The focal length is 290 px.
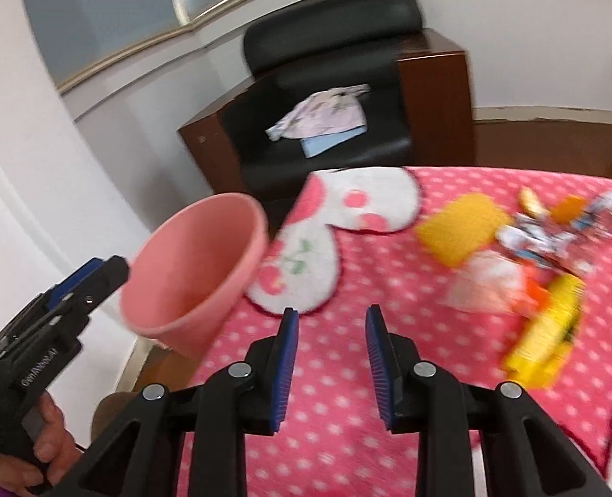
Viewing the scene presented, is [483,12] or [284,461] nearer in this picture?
[284,461]

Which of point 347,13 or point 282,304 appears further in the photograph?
point 347,13

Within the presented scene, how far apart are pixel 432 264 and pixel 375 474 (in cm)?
17.5

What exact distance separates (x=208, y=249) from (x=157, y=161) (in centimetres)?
100.1

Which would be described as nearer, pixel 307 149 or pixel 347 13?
pixel 307 149

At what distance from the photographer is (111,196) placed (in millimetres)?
778

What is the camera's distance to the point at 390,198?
30.7 cm

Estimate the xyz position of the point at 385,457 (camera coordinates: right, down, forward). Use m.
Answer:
(0.048, 0.135, 0.148)

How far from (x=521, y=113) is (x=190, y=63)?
178.3 centimetres

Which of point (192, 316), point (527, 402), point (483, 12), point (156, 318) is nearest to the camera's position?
point (527, 402)

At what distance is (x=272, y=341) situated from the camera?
0.10 metres

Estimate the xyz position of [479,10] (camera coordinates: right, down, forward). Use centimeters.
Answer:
(75.1, -107.4, 79.2)

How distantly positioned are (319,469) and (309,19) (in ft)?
4.50

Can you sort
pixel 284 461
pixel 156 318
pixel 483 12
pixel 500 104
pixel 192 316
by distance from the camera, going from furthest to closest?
pixel 500 104 → pixel 483 12 → pixel 156 318 → pixel 192 316 → pixel 284 461

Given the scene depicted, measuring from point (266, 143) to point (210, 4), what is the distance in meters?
1.04

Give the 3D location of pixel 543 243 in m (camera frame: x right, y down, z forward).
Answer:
(0.175, -0.002, 0.163)

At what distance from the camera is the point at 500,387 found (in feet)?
0.20

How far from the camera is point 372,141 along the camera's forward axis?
72.7 centimetres

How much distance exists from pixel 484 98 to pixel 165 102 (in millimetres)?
1595

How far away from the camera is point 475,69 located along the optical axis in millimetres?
1034

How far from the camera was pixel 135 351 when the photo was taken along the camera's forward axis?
3.047 feet

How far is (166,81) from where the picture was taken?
1.14 m

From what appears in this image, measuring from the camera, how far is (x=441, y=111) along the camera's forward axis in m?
0.62
